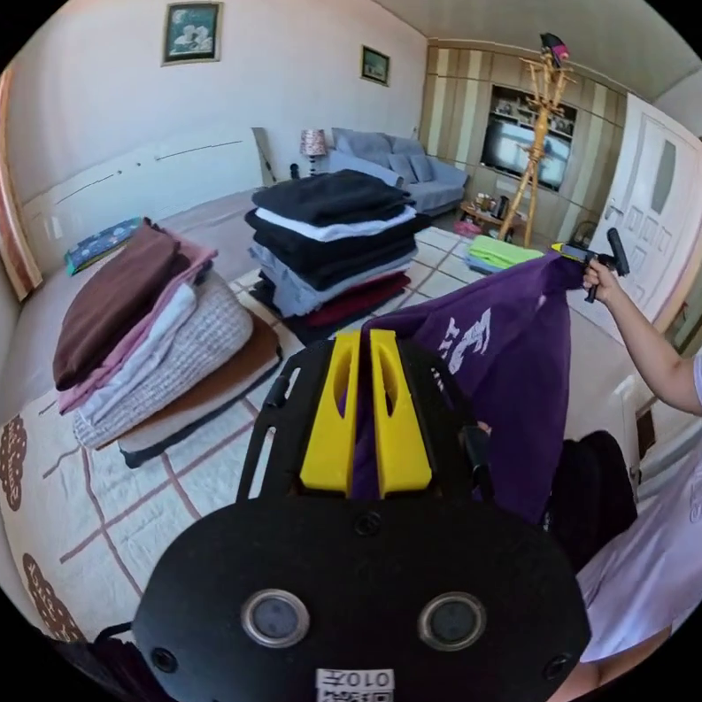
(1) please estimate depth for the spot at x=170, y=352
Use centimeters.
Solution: Estimated at 33.4 cm.
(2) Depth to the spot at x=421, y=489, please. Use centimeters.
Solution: Close to 6.3 cm.
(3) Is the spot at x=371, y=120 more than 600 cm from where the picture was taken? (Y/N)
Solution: N
